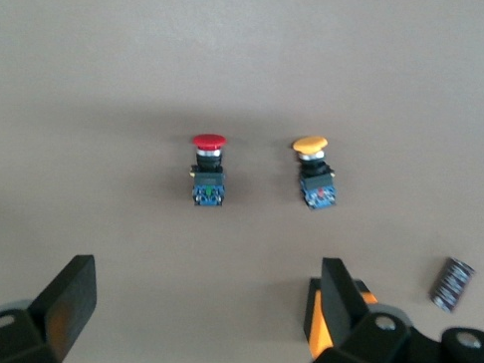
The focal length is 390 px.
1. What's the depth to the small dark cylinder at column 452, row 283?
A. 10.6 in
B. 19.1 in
B
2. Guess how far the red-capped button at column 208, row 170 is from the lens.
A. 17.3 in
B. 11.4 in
A
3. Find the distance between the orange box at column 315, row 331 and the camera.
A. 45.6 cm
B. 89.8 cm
A
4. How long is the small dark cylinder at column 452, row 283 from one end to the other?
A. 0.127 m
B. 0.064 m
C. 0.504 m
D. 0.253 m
B
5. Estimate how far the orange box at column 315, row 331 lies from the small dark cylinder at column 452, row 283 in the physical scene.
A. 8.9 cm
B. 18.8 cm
B
